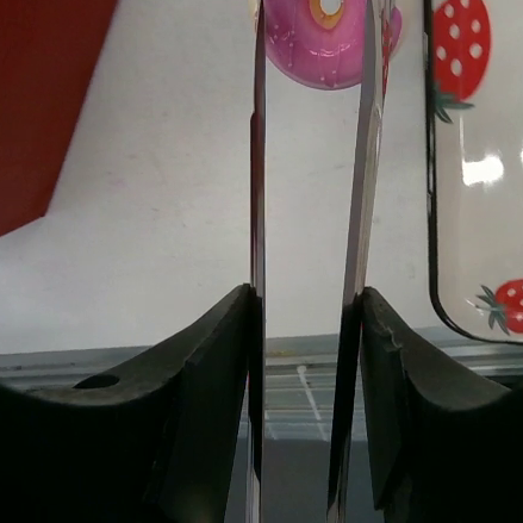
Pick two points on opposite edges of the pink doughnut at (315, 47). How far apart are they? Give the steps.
Physical span ≈ 3.1 cm
Edges: (267, 16), (363, 22)
Span in pixels = √((363 − 267)² + (22 − 16)²) = 96 px
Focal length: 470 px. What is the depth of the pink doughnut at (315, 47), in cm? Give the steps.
Depth = focal length × physical span ÷ span in pixels = 470 × 3.1 ÷ 96 = 15.2 cm
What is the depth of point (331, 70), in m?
0.15
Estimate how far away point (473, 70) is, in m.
0.31
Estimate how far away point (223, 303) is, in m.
0.13
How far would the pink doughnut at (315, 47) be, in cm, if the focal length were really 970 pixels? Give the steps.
Depth = focal length × physical span ÷ span in pixels = 970 × 3.1 ÷ 96 = 31.3 cm
